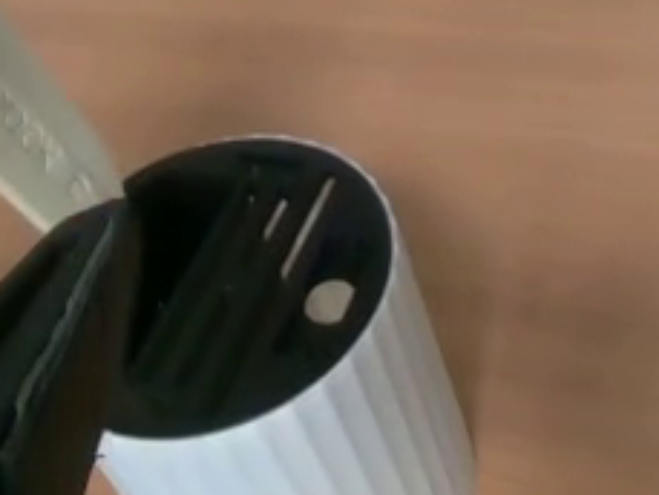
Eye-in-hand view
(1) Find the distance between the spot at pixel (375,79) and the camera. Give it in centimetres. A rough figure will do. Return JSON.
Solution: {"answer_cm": 74}
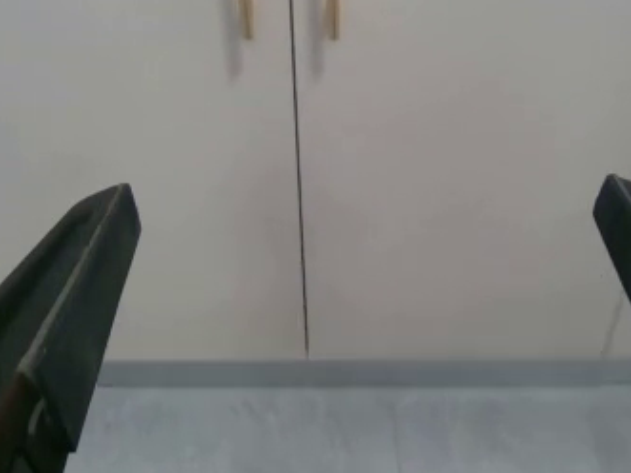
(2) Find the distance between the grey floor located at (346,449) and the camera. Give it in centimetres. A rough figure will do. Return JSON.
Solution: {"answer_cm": 86}
